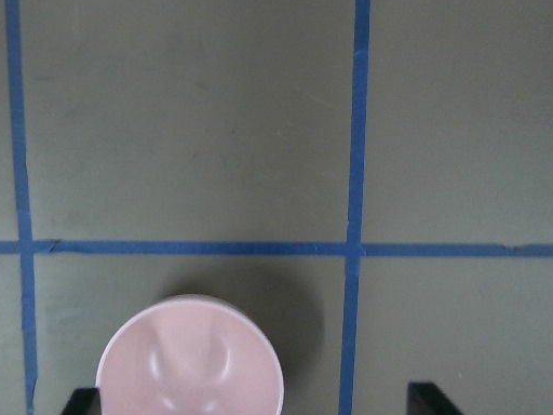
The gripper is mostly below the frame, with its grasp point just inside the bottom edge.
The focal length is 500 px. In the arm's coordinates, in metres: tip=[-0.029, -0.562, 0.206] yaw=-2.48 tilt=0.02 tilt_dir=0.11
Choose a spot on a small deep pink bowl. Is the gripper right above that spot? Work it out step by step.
Small deep pink bowl: at (191, 382)
Spot straight below the gripper: (238, 270)
Offset right in the image: about -0.036 m
Offset up in the image: about -0.082 m
Image right, in the arm's axes = (cos(yaw), sin(yaw)) = (cos(-2.48), sin(-2.48)) = (-0.789, -0.614)
Image up, in the arm's axes = (-sin(yaw), cos(yaw)) = (0.614, -0.789)
Move = offset right * image right + offset up * image up = -0.036 * (-0.789, -0.614) + (-0.082) * (0.614, -0.789) = (-0.022, 0.087) m
New position = tip + move = (-0.029, -0.562) + (-0.022, 0.087) = (-0.051, -0.475) m
Length of the move = sqrt((-0.022)^2 + 0.087^2) = 0.090 m
Lined up (within 0.02 m)? 0.090 >= 0.02, so no
